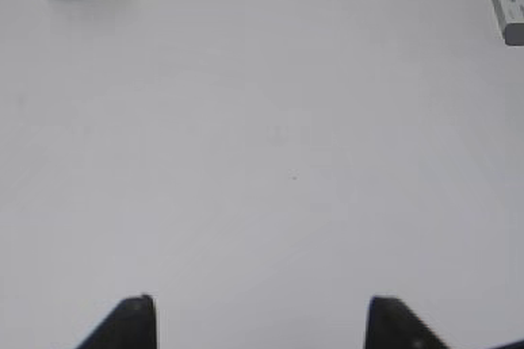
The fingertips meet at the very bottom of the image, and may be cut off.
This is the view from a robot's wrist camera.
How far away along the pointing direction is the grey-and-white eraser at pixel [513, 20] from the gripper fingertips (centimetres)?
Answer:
33.1
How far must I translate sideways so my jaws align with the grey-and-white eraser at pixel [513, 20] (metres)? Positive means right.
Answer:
0.165
